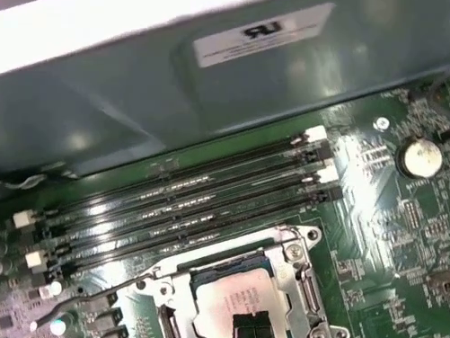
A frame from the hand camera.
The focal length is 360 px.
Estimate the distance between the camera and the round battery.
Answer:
~18.4 cm
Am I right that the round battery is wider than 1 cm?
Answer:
yes
